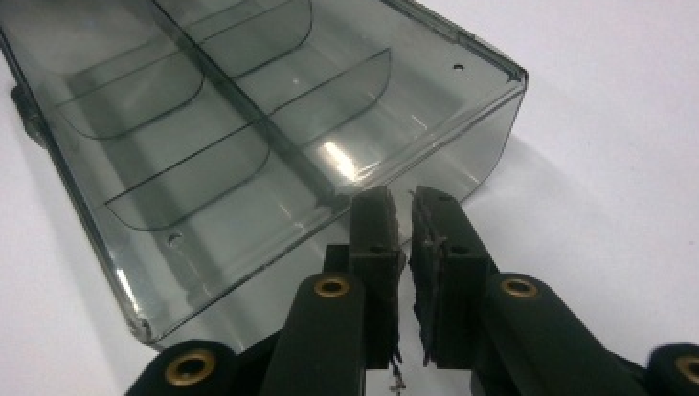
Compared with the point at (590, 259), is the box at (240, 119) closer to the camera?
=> No
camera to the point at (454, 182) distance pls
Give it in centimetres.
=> Approx. 14.9 cm
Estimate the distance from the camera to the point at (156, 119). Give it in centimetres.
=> Approx. 19.0 cm
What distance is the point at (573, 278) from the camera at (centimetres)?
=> Approx. 13.6 cm
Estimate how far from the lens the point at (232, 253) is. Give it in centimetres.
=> Approx. 14.7 cm
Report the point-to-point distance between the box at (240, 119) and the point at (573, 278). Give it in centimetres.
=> Approx. 14.6 cm
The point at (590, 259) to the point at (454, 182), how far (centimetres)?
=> Approx. 5.3 cm
